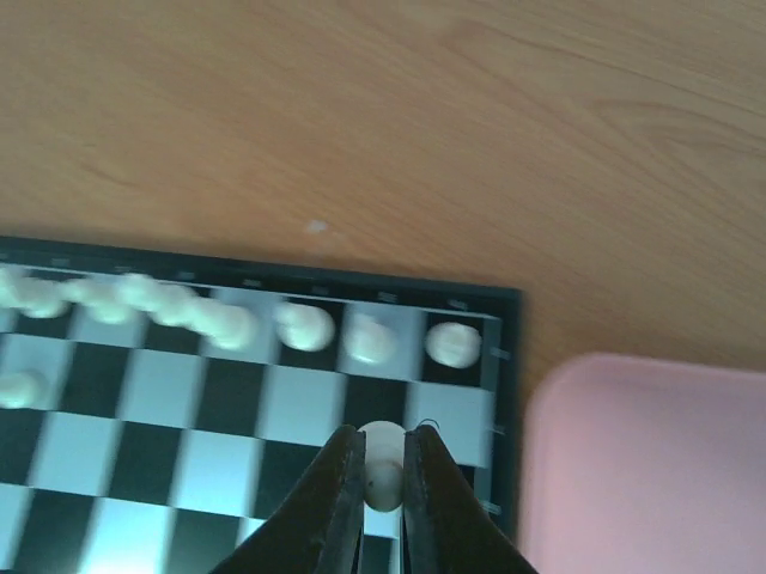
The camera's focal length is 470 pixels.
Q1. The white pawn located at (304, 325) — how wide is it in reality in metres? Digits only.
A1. 0.025

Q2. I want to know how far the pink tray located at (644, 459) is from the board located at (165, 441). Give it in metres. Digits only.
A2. 0.209

